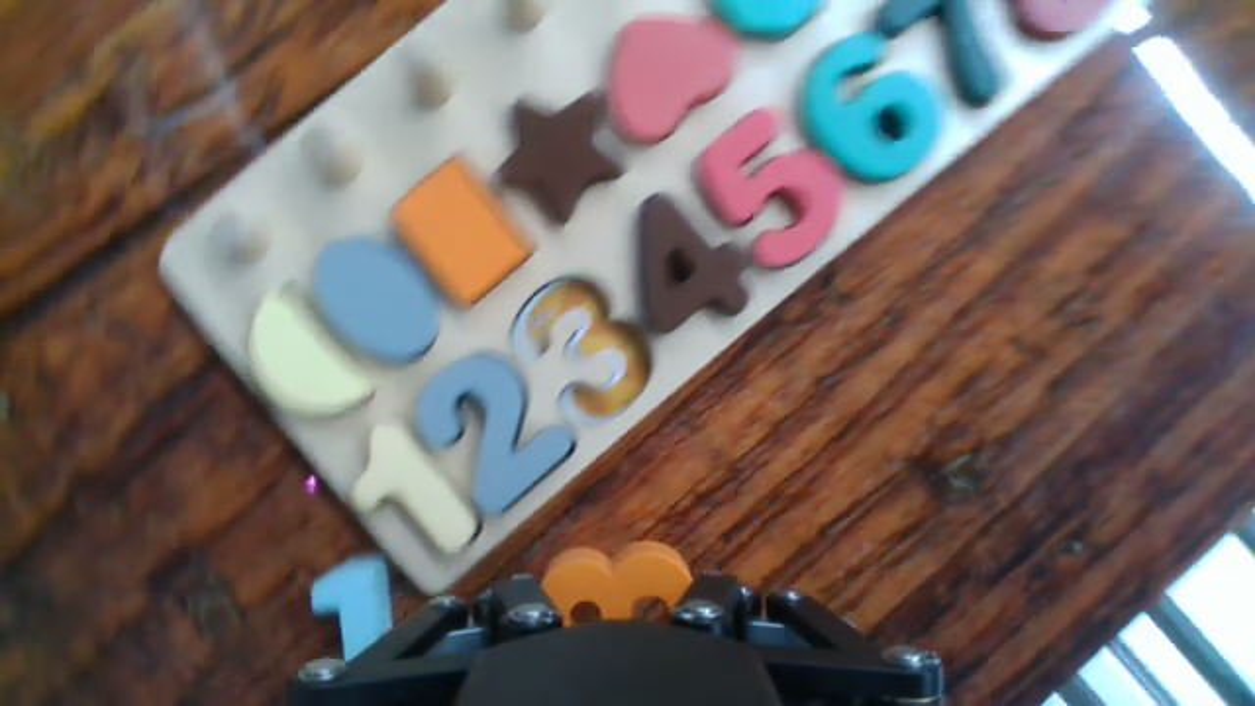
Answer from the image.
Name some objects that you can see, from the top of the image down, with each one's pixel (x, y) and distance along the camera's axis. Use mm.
- wooden puzzle board: [491, 65]; 284 mm
- pink heart block: [661, 69]; 278 mm
- teal number six: [885, 130]; 283 mm
- brown star block: [555, 159]; 280 mm
- pink number five: [804, 179]; 277 mm
- orange square block: [451, 222]; 279 mm
- blue oval block: [373, 297]; 280 mm
- light blue number one: [357, 591]; 281 mm

